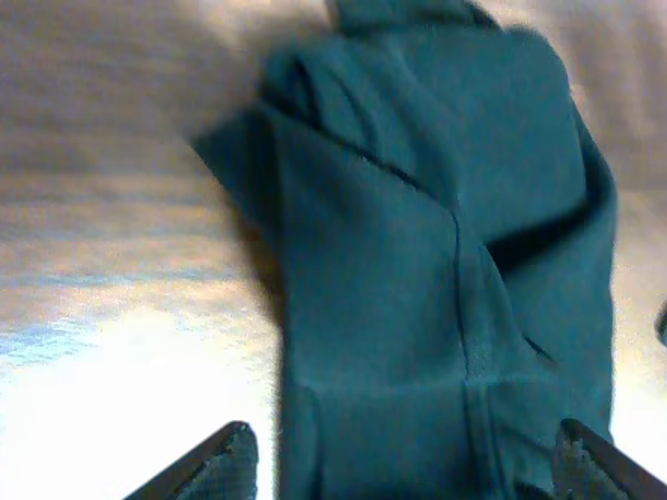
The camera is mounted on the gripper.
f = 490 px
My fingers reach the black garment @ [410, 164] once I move 0.2 inches to the right, 1.2 inches up and 4.0 inches forward.
